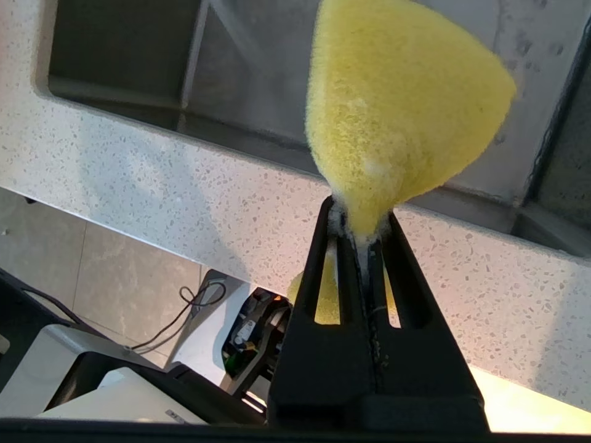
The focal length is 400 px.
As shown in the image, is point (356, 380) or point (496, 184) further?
point (496, 184)

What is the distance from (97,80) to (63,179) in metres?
0.13

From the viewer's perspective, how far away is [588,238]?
0.29 metres

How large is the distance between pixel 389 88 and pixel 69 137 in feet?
1.23

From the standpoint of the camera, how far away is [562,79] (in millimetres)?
435

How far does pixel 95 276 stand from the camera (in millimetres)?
1558

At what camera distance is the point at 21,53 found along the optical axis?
38.8cm

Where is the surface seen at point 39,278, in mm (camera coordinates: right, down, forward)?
(-1030, 231, 1645)

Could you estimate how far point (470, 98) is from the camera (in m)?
0.10

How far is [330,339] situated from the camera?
0.261 feet

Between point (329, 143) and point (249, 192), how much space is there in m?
0.24

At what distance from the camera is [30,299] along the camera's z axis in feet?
1.49

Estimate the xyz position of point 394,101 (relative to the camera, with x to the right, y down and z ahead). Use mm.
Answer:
(23, -28, 93)

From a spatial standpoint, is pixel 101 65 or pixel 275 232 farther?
pixel 101 65

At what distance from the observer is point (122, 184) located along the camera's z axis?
0.37m

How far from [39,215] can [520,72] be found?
69.06 inches

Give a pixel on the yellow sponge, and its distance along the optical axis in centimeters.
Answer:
[399,105], 9.3 centimeters

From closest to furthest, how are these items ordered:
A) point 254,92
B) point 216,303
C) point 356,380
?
1. point 356,380
2. point 254,92
3. point 216,303
